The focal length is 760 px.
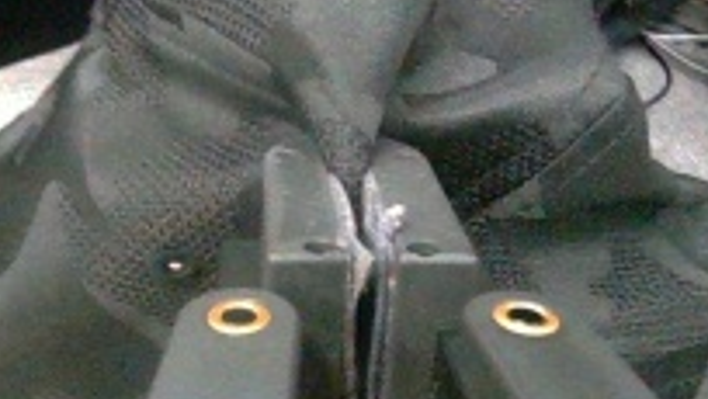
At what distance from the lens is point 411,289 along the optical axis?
8.3 cm

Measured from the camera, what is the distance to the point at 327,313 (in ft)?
0.275

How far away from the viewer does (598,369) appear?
2.71 inches

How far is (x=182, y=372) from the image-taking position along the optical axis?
6.6 centimetres

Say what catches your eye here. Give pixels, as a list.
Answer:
- hat (345, 98)

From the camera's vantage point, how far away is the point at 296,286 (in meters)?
0.083

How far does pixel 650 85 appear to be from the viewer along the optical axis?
70.14 inches

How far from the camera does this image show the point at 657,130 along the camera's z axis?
1659 millimetres
